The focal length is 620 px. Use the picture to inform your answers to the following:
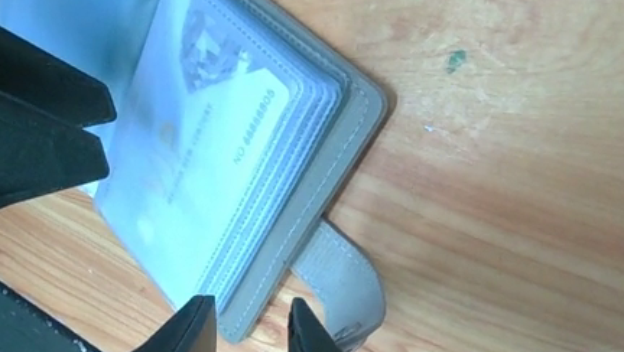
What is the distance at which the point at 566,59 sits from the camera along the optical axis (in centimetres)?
13.6

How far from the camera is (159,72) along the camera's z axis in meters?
0.187

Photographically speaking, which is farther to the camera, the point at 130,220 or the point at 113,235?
the point at 113,235

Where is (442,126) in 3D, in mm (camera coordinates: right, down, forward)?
(31, -12, 154)

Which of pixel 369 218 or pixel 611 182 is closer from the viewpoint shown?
pixel 611 182

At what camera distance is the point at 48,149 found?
162mm

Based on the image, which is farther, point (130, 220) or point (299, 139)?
point (130, 220)

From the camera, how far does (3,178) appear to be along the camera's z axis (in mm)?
163

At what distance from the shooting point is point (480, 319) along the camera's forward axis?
0.160m

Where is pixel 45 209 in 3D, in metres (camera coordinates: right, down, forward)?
(-0.117, 0.015, 0.263)

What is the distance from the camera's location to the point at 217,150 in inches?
7.01

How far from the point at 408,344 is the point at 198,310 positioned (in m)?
0.071

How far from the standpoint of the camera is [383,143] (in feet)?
0.539

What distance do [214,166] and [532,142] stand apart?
0.282 feet

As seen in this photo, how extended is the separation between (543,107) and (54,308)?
0.232 metres

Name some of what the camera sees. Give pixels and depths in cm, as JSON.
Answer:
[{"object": "strap", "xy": [344, 286], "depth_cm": 17.9}]

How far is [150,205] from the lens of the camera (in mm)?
201

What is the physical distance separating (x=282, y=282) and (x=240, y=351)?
38mm
